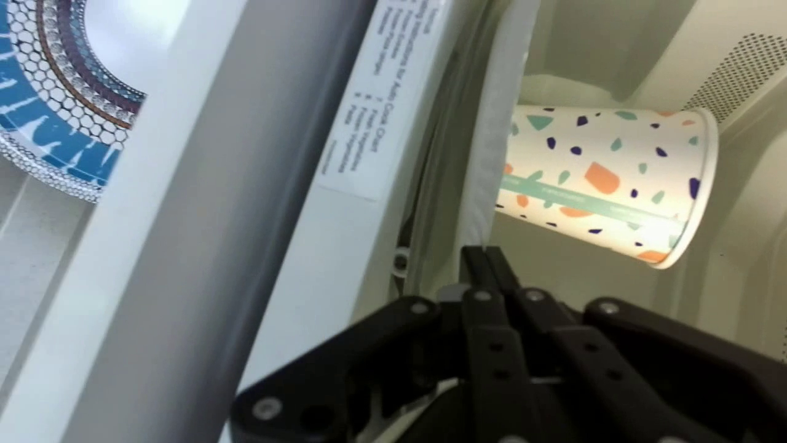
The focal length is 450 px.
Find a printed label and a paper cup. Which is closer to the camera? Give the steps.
Printed label: at (375, 114), depth ≈ 16.7 cm
Paper cup: at (610, 167), depth ≈ 21.1 cm
Comparison: 16.7 < 21.1
Closer: printed label
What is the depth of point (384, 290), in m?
0.192
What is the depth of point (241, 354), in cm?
17.5
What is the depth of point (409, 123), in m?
0.164
